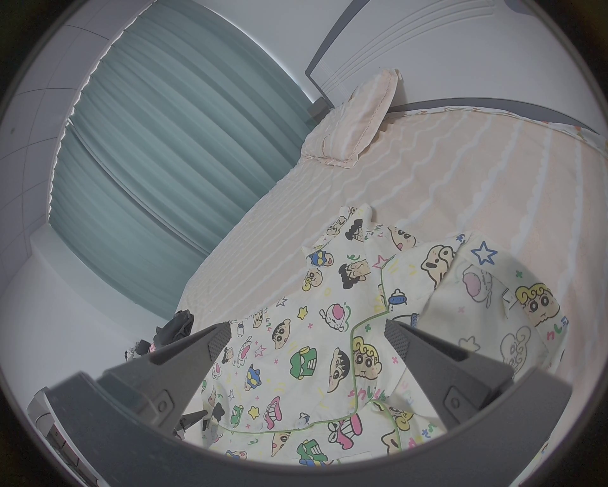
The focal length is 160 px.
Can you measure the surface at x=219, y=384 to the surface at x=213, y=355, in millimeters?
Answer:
~364 mm
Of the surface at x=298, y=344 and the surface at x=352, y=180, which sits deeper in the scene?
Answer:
The surface at x=352, y=180 is further away.
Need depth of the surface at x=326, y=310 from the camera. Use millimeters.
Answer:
The camera is 237 mm from the surface at x=326, y=310.
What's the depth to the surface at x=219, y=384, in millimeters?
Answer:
Roughly 277 mm from the viewpoint.
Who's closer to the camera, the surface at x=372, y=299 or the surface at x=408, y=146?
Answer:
That's the surface at x=372, y=299.
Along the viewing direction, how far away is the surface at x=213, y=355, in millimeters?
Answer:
Its depth is about 70 mm.
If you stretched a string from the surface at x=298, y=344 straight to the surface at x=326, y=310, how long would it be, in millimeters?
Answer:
That's roughly 67 mm.
